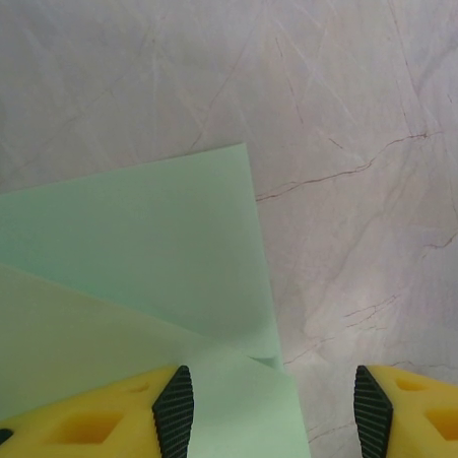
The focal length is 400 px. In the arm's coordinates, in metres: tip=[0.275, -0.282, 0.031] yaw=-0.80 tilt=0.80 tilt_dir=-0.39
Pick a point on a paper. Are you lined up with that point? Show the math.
Paper: at (157, 239)
Where the gripper would land, going straight down: (230, 362)
Offset right in the image ≈ -0.019 m
Offset up in the image ≈ 0.035 m
Image right, in the arm's axes = (cos(yaw), sin(yaw)) = (cos(-0.80), sin(-0.80)) = (0.697, -0.717)
Image up, in the arm's axes = (-sin(yaw), cos(yaw)) = (0.717, 0.697)
Move = offset right · image right + offset up · image up = -0.019 · (0.697, -0.717) + 0.035 · (0.717, 0.697) = (0.012, 0.038) m
Goal = tip + move = (0.275, -0.282) + (0.012, 0.038) = (0.287, -0.244) m
Distance to move = √(0.012² + 0.038²) = 0.040 m
Lined up (within 0.02 m)? 0.040 ≥ 0.02, so no
